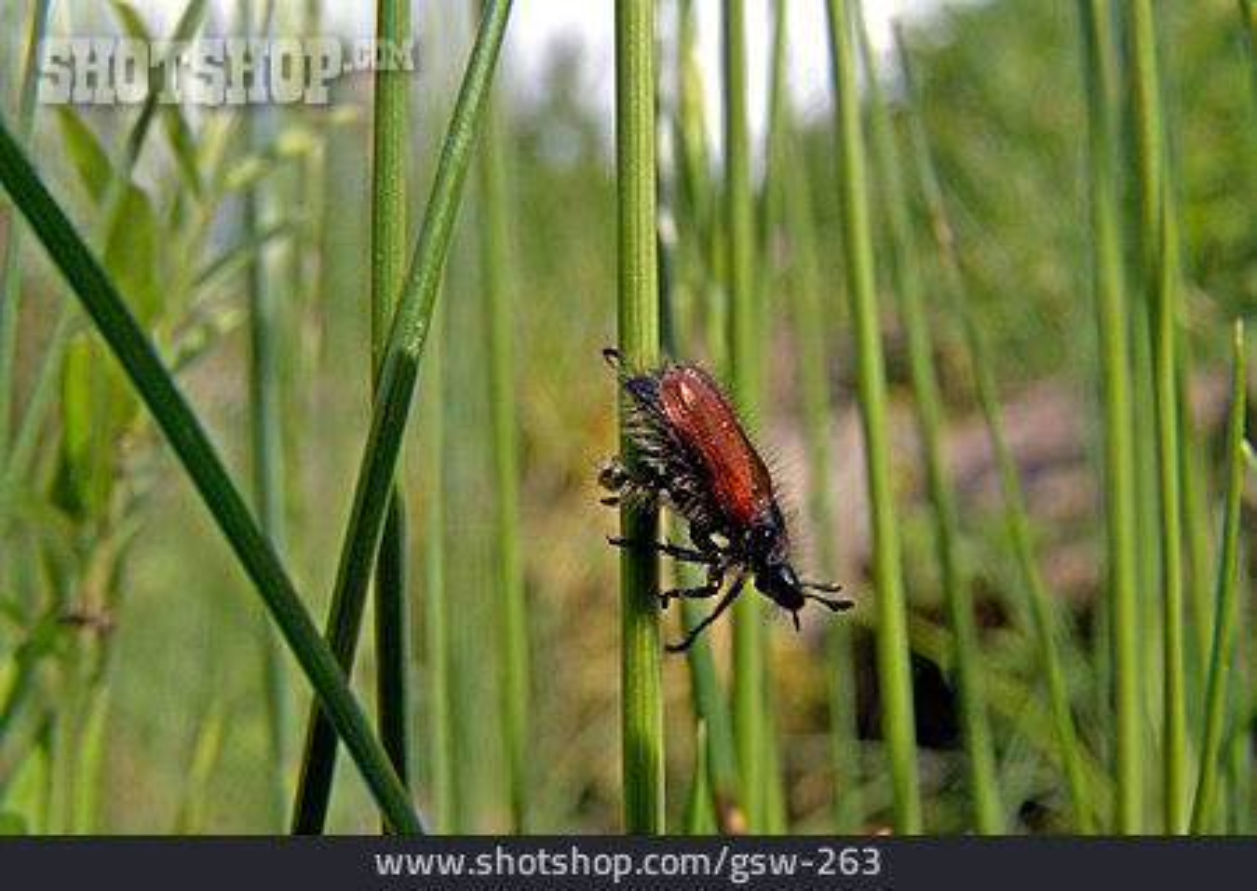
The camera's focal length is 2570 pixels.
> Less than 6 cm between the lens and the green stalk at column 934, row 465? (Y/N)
N.
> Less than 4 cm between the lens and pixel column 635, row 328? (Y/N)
N.
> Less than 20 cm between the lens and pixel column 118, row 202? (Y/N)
Y.
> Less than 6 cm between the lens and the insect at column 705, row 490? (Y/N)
N.
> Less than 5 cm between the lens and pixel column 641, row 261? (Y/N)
N.
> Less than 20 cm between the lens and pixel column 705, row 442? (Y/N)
Y.
